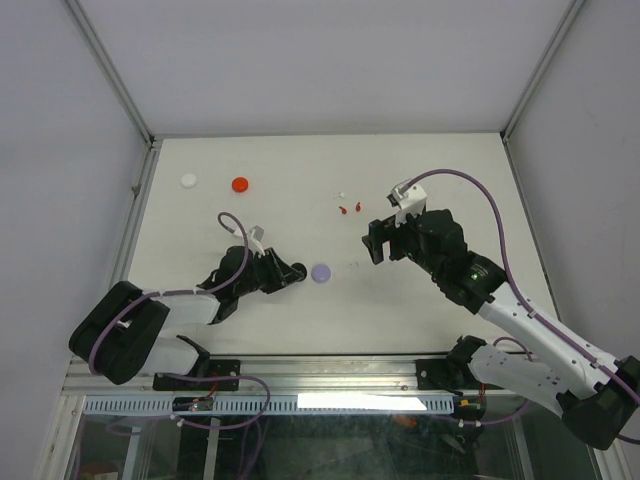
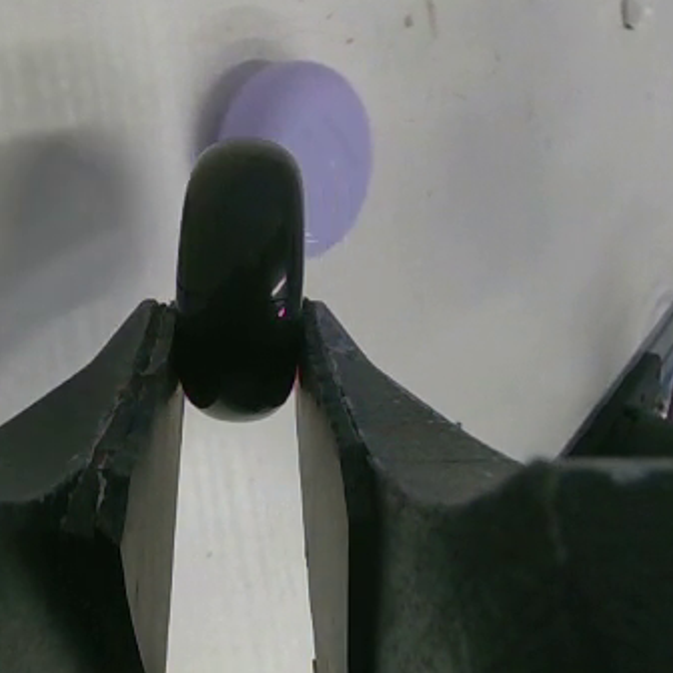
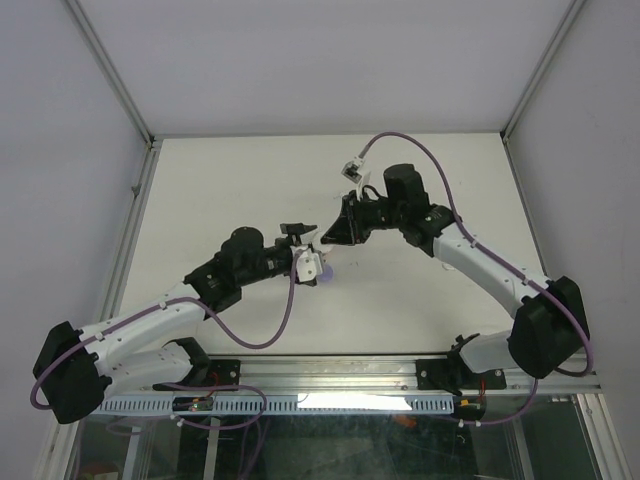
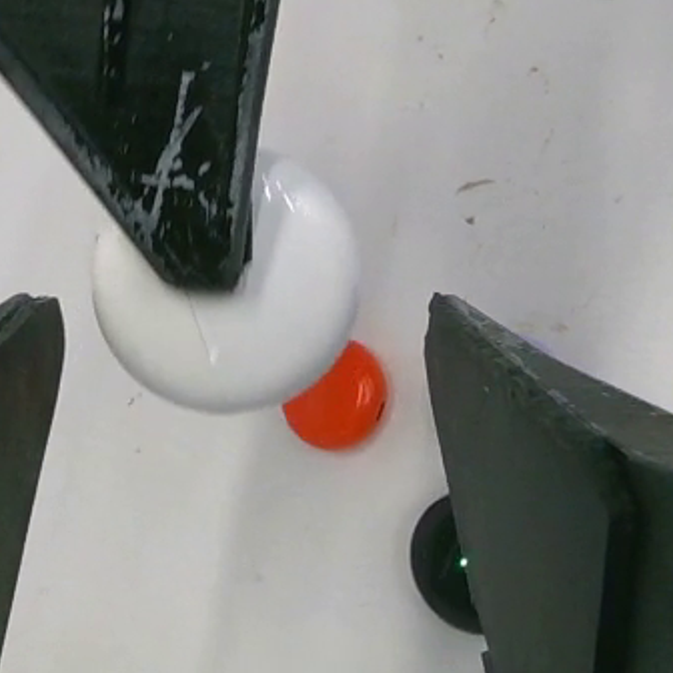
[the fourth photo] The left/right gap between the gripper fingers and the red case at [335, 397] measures 4.0 cm right.
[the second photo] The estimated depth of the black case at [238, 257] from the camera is 12.0 cm.
